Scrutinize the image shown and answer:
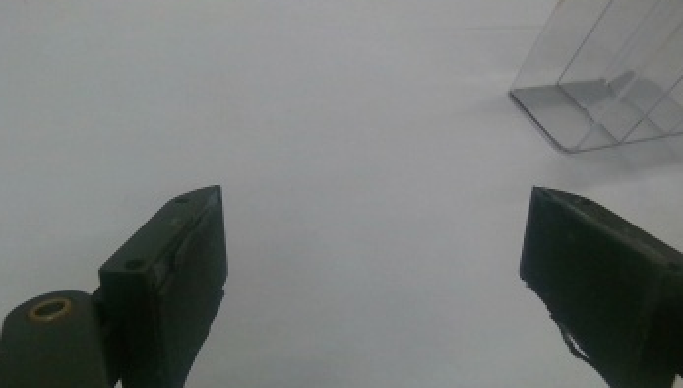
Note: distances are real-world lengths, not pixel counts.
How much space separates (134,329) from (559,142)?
0.793 feet

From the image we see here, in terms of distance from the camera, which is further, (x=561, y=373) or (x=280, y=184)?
(x=280, y=184)

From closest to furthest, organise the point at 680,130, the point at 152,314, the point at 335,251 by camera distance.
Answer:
the point at 152,314, the point at 335,251, the point at 680,130

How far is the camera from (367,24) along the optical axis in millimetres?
298

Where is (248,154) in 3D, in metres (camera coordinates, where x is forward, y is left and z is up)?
(0.196, 0.043, 0.018)

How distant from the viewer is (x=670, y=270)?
6.7cm

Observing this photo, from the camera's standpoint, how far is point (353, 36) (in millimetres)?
285

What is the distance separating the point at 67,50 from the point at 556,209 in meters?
0.243

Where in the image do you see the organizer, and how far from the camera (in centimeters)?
(622, 79), 20.6 centimeters

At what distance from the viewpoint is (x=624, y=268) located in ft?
0.241

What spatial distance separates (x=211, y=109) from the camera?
0.212 m

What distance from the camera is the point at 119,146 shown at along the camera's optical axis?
184mm

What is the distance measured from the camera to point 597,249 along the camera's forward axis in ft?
0.261

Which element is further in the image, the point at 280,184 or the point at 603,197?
the point at 603,197

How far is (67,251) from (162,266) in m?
0.106

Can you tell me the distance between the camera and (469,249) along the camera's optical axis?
0.184 metres

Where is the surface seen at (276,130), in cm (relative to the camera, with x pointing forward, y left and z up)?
(21.0, 3.2, 3.1)

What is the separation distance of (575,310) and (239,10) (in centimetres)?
26.6
